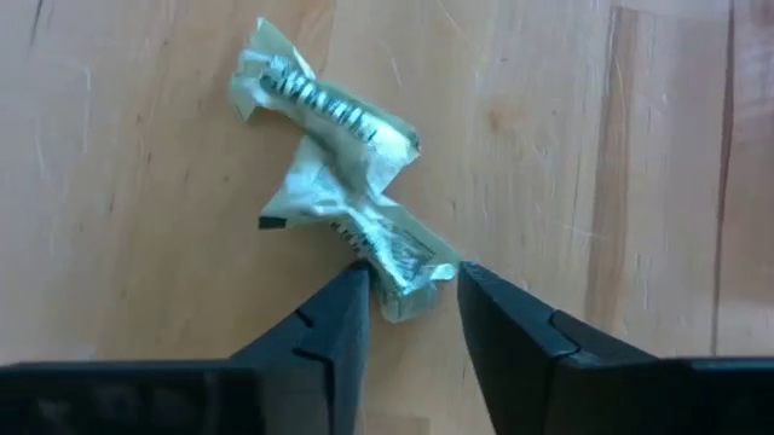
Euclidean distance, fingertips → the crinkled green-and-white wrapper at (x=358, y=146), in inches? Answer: 1.6 inches.
